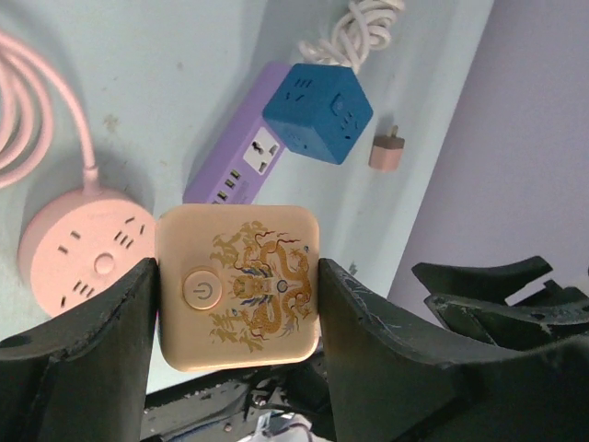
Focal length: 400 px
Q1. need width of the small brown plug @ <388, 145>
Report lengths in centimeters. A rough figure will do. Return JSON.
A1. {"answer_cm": 4}

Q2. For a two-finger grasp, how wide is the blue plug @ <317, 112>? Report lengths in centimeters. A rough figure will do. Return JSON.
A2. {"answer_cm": 8}

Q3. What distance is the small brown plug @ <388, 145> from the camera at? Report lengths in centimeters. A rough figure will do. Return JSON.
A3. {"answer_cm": 53}

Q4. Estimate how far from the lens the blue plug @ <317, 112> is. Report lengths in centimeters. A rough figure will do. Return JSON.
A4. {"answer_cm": 30}

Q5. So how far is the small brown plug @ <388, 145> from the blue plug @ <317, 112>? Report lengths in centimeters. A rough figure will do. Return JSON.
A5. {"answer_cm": 26}

